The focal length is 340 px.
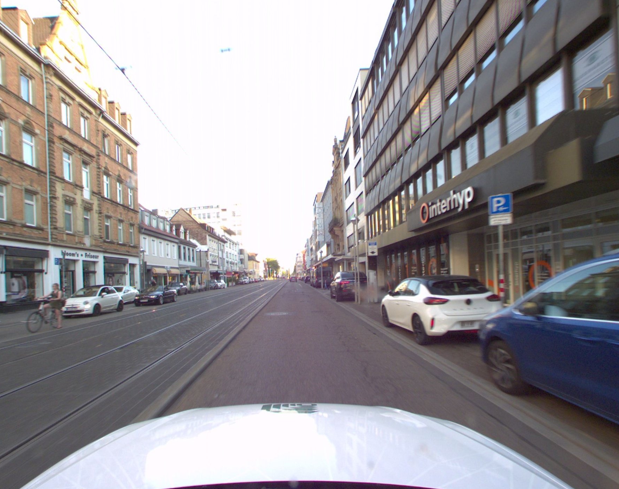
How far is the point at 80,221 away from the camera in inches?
992

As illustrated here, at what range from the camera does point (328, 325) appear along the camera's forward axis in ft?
34.1

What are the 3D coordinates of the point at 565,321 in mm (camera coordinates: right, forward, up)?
(2399, 3349, -728)

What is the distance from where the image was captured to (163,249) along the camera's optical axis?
1668 inches

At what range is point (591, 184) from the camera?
711cm

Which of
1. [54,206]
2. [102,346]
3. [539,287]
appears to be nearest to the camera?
[539,287]

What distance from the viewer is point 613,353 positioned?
2.83 m

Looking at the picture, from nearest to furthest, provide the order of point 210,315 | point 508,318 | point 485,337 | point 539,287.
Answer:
point 539,287, point 508,318, point 485,337, point 210,315

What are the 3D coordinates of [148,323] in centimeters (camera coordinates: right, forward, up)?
(-554, 1105, -268)

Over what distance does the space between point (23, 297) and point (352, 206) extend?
3016 centimetres

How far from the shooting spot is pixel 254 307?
52.7 ft

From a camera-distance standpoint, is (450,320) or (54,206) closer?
(450,320)

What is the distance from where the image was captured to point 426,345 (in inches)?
281

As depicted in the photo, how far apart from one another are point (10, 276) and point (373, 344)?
23.8 meters

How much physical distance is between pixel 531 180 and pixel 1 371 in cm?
1054

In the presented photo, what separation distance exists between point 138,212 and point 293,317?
30030 millimetres

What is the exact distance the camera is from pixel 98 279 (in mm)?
27000

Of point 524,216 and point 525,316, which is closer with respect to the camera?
point 525,316

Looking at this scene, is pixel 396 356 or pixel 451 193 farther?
pixel 451 193

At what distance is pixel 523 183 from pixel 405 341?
13.6 feet

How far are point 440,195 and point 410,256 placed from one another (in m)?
8.79

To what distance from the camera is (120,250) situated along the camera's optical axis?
31355 mm

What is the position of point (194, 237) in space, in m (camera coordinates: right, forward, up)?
(-22.84, 65.62, 1.34)
